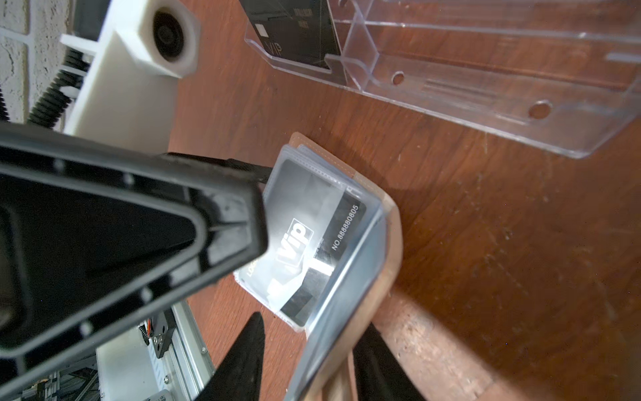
[request] Determine the axial distance between the fingertips and the black plastic VIP card at (304, 239). [inches] Use a full sentence.
[reply] Along the gripper's pointing direction, the black plastic VIP card at (304, 239) lies ahead of the fingertips by 1.5 inches.
[request] Is the black plastic VIP card at (304, 239) within 1 inch of the gripper's line of approach? True or false?
[reply] True
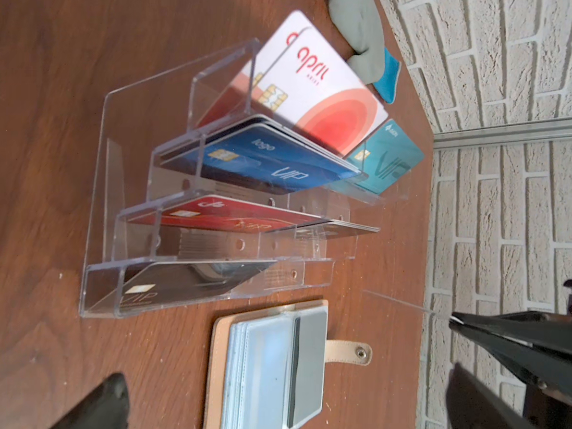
[request] Determine the axial distance between the fingertips and the grey glove. [inches] Use a full sentence.
[reply] Along the gripper's pointing direction, the grey glove lies ahead of the fingertips by 13.8 inches.
